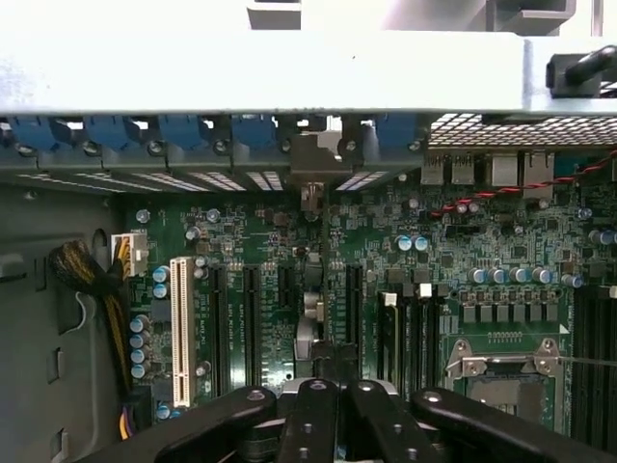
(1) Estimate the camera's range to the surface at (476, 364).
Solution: 23.0 centimeters
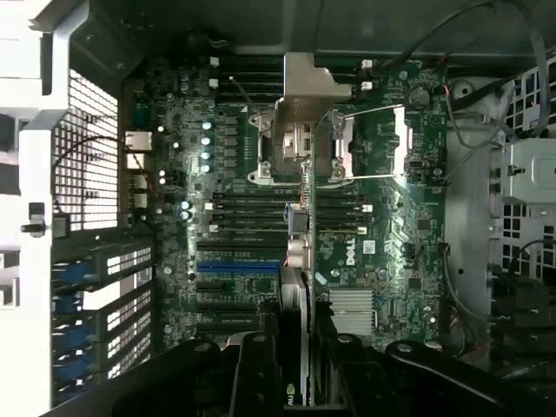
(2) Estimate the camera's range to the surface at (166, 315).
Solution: 33.7 centimeters
